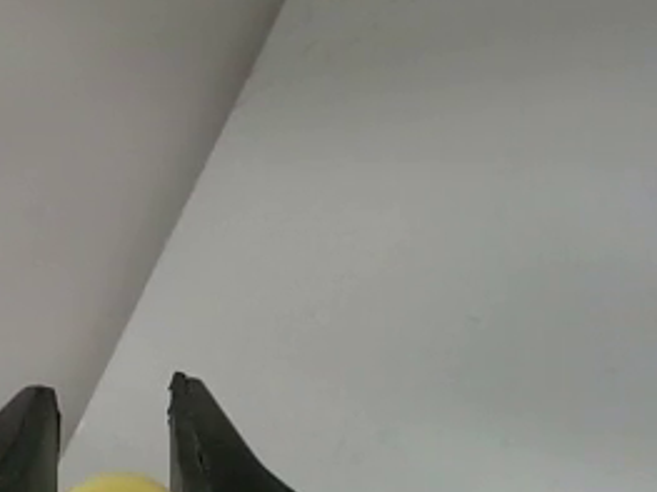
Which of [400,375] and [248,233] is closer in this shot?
[400,375]

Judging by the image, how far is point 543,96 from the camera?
0.64 metres

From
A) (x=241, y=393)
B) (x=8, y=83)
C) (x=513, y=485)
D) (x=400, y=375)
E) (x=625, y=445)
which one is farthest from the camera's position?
(x=8, y=83)

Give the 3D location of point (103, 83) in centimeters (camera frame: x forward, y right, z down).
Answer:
(90.5, -21.0, -15.2)

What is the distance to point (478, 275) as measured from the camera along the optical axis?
1.991ft

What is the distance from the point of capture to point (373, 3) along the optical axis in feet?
2.74

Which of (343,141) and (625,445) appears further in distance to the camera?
(343,141)

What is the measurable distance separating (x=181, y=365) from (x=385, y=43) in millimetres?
302

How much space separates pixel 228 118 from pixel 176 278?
6.56 inches

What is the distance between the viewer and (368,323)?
2.156ft

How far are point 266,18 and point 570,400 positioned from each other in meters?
0.59

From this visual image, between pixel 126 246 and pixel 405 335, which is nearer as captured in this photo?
pixel 405 335

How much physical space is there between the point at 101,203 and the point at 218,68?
0.584 feet

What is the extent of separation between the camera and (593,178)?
0.58m

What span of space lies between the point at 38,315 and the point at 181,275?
146 millimetres

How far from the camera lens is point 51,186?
0.89 m

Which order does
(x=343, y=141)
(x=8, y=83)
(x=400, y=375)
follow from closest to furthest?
1. (x=400, y=375)
2. (x=343, y=141)
3. (x=8, y=83)

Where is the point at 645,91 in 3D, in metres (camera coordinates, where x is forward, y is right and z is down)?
(0.582, 0.170, -0.085)

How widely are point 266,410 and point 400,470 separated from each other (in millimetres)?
141

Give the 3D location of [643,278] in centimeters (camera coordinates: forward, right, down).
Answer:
(52.5, 15.3, 1.7)

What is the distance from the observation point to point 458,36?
0.73 metres

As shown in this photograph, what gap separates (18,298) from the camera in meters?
0.88

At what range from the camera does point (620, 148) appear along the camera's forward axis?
0.57 metres
